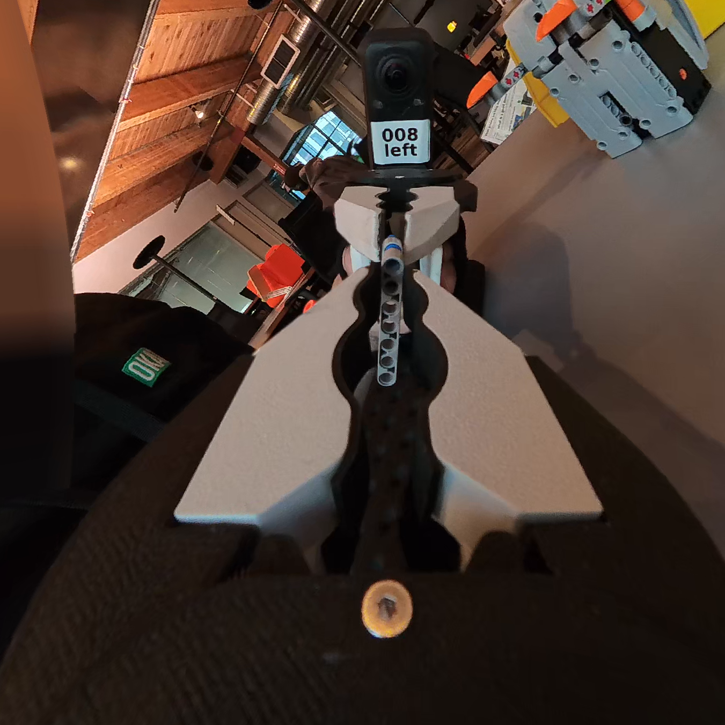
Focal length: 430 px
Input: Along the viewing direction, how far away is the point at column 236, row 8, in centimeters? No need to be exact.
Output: Somewhere near 459 cm.
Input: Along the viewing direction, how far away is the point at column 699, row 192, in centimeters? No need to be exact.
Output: Somewhere near 18 cm.
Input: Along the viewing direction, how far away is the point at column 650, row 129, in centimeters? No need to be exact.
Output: Somewhere near 23 cm.
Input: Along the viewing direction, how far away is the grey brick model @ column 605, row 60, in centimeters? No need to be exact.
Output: Somewhere near 21 cm.
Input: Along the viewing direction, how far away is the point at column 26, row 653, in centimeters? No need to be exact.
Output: Somewhere near 6 cm.
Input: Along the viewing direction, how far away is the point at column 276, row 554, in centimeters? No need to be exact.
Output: Somewhere near 6 cm.
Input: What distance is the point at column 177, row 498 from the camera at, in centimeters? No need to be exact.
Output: Estimated at 7 cm.
